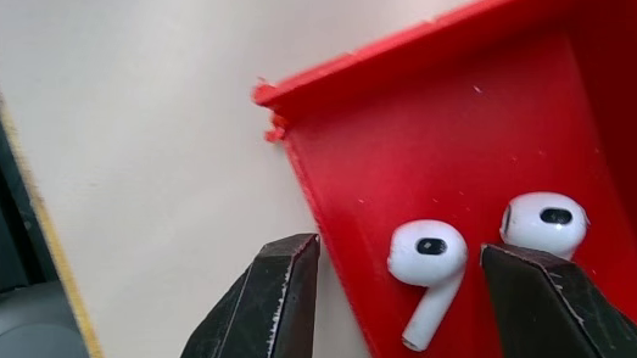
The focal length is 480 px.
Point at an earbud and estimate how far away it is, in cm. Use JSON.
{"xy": [428, 253], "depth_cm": 10.4}
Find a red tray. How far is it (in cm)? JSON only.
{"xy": [541, 87], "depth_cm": 11.1}
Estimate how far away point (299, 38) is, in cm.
11.5
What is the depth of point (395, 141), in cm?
11.2
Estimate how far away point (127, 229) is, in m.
0.12
